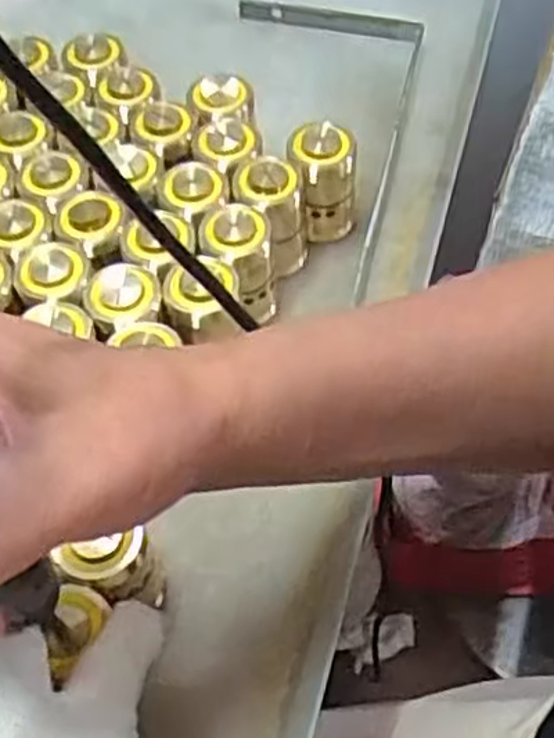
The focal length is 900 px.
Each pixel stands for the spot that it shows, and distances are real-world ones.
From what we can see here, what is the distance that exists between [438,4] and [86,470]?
1.932 feet

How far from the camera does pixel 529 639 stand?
1.144m

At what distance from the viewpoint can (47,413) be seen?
9.41 inches

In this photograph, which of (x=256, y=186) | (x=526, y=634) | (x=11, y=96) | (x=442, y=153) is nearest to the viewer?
(x=256, y=186)

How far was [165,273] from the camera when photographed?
1.509 ft

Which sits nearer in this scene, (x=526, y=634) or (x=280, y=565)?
(x=280, y=565)

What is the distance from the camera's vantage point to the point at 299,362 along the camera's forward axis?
291 millimetres

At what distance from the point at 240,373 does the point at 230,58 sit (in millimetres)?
432

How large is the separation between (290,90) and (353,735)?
436 millimetres

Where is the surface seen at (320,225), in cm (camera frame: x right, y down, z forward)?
(2.6, -8.4, 52.9)

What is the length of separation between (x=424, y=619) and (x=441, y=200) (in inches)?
29.04

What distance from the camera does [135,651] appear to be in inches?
13.71

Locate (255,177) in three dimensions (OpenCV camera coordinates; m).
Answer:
(-0.011, -0.103, 0.489)

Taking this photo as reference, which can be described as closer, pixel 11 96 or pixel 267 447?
pixel 267 447

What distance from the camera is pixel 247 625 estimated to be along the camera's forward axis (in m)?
0.418

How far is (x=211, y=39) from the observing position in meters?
0.648

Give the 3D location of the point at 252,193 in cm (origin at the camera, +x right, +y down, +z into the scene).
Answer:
(-1.3, -9.4, 48.3)

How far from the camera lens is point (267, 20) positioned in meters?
0.652

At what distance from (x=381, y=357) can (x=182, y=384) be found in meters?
0.077

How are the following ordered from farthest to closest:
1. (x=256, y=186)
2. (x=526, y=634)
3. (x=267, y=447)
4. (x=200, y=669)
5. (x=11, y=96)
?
(x=526, y=634) → (x=11, y=96) → (x=256, y=186) → (x=200, y=669) → (x=267, y=447)

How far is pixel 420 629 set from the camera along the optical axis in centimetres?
115.7

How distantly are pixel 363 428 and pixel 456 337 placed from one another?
0.168ft

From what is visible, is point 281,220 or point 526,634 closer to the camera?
point 281,220
